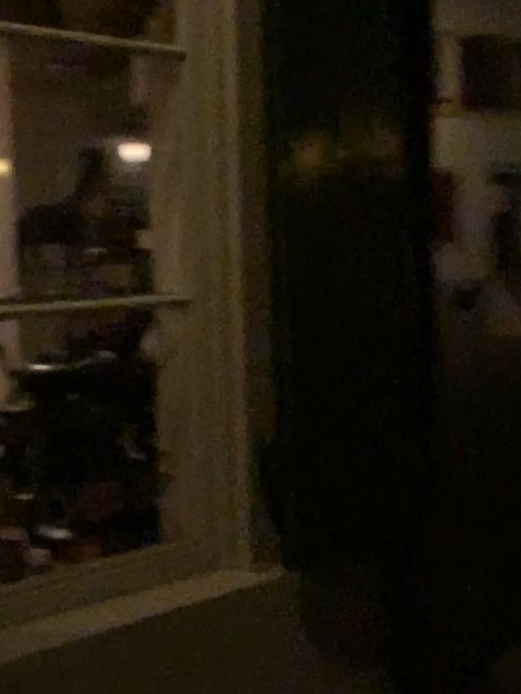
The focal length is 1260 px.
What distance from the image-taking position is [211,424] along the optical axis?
2.44 metres

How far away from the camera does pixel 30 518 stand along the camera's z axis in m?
2.34

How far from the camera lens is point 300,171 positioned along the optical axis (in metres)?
2.43

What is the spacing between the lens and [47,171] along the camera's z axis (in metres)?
3.50

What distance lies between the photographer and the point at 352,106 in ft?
8.18

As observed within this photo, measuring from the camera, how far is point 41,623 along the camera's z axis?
210 centimetres

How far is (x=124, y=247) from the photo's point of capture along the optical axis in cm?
261

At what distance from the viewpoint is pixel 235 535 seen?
246 cm

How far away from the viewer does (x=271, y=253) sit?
2.42m
